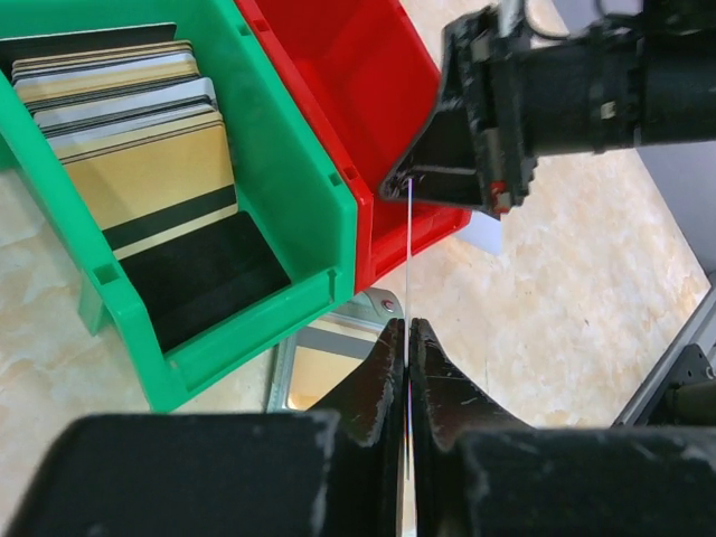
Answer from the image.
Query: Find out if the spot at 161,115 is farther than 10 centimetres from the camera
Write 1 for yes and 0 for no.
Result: 1
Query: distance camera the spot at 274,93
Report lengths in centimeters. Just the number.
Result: 24.8
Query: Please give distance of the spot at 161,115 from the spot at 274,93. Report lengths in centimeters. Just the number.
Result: 5.8
